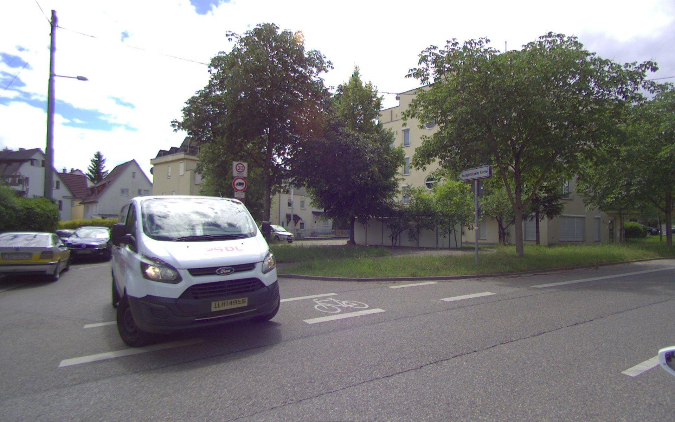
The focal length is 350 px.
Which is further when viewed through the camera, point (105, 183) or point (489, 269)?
point (105, 183)

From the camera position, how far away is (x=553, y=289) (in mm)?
7531

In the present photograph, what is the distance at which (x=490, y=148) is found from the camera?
13.4 m

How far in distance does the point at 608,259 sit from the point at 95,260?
68.8 ft

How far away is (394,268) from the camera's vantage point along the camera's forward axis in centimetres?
1011

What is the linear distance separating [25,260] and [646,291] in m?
15.2

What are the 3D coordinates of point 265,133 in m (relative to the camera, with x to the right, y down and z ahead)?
(-3.84, -3.99, 17.93)

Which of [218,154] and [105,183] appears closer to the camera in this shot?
[218,154]

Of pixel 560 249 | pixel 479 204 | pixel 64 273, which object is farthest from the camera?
pixel 479 204

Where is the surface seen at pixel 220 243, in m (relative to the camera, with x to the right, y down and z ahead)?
(-1.62, 0.39, 4.69)

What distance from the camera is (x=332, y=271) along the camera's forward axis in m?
9.90

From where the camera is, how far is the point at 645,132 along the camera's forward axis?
62.1 ft

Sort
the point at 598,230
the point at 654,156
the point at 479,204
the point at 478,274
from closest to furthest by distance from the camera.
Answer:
the point at 478,274 < the point at 654,156 < the point at 479,204 < the point at 598,230

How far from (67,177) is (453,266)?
66.0 meters

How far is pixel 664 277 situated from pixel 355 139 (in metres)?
10.7

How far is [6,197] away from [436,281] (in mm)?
15705

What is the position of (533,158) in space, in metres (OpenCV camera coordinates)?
(6.76, -1.84, 12.08)

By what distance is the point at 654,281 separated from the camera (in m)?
8.39

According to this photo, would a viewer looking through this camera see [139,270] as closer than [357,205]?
Yes

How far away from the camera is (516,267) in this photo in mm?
10860

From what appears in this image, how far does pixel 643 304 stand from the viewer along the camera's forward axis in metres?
6.22

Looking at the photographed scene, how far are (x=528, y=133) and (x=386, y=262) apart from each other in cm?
780

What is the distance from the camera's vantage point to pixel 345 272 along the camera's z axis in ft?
32.0
